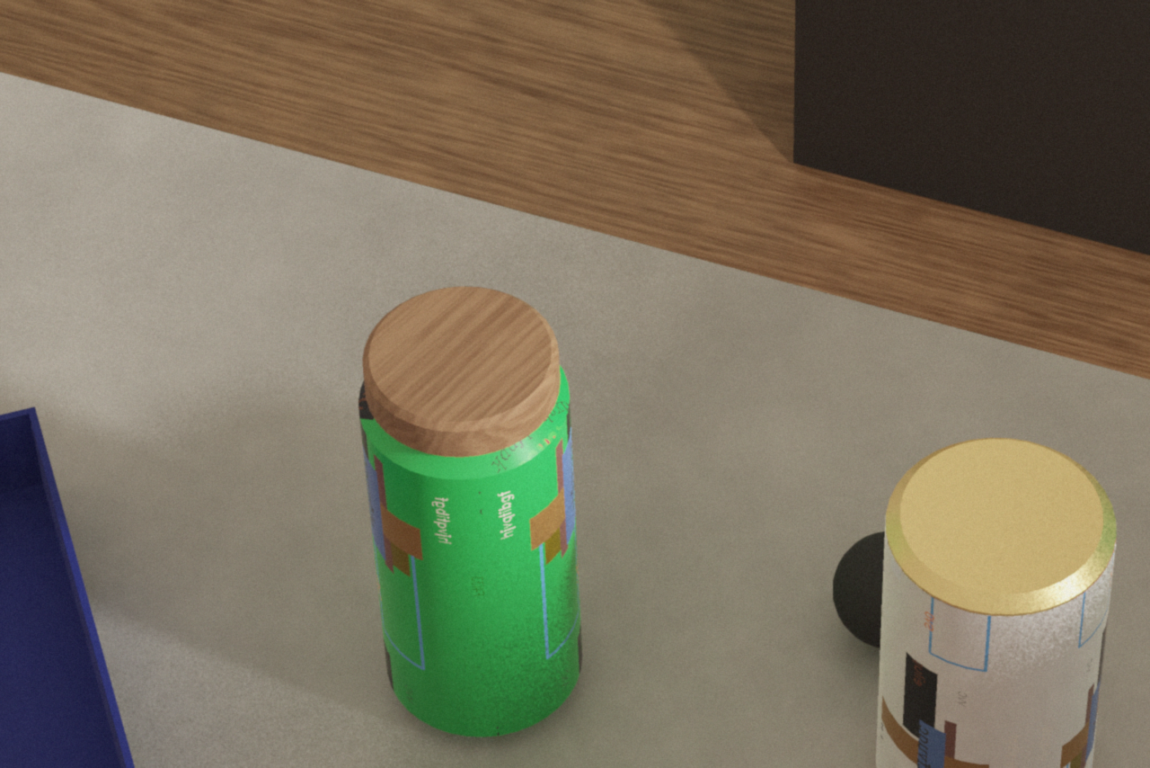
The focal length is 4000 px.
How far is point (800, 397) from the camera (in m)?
1.339
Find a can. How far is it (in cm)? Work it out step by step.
Position in the image: (994, 610)
Endpoints: (883, 600), (1108, 609)
Apparent span = √((1108 − 883)² + (609 − 600)²) = 225 px
Real span ≈ 6.5 cm
Distance from the camera = focal length × real span ÷ apparent span = 4000 × 6.5 ÷ 225 = 115.6 cm
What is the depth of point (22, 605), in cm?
128.2
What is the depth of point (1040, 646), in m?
1.137
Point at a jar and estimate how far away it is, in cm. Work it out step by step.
Position in the image: (473, 510)
Endpoints: (371, 520), (574, 502)
Apparent span = √((574 − 371)² + (520 − 502)²) = 204 px
Real span ≈ 6.1 cm
Distance from the camera = focal length × real span ÷ apparent span = 4000 × 6.1 ÷ 204 = 119.6 cm
